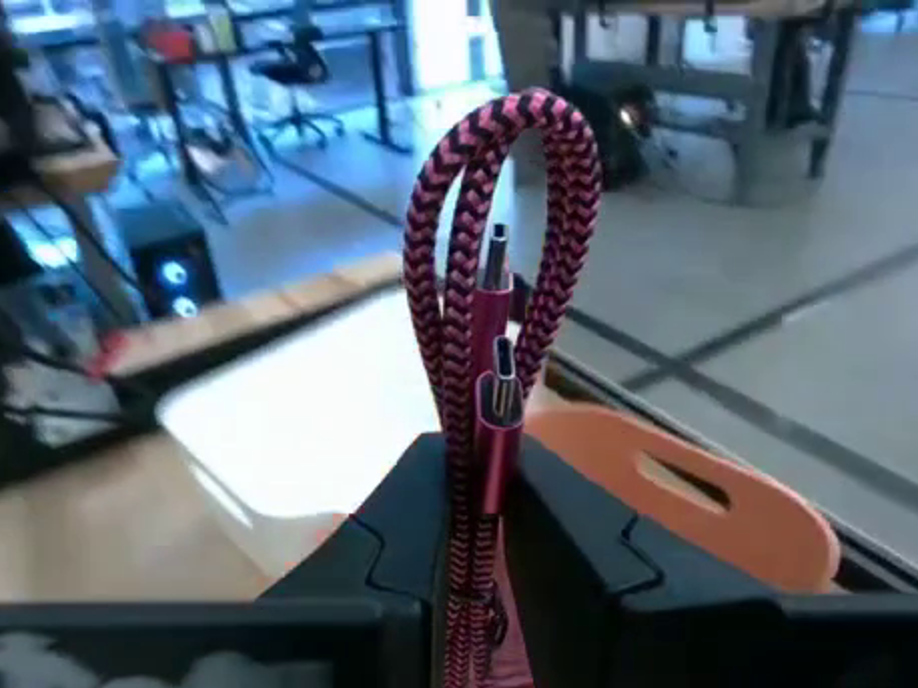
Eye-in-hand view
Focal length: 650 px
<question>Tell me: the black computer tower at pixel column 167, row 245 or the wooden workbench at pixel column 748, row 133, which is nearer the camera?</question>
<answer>The black computer tower.</answer>
